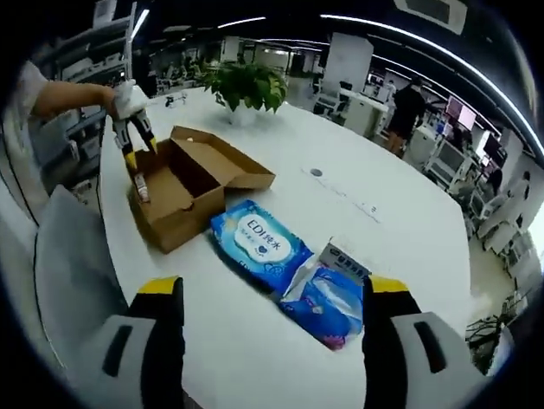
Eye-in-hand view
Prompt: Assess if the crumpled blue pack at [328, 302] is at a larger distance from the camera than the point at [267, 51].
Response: nope

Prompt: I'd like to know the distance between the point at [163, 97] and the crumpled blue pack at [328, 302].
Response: 183.3 centimeters

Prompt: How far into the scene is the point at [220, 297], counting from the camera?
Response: 26.8 centimeters

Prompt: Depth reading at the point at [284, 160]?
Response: 58.8 centimeters

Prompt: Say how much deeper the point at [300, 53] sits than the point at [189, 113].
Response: 341.0 centimeters

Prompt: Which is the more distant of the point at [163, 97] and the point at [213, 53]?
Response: the point at [213, 53]

